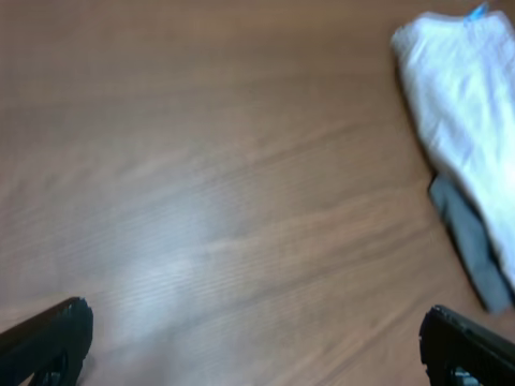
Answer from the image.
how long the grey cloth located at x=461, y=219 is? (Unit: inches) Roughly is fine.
Approximately 9 in.

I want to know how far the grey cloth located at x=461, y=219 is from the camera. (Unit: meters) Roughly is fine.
I'd estimate 0.55 m.

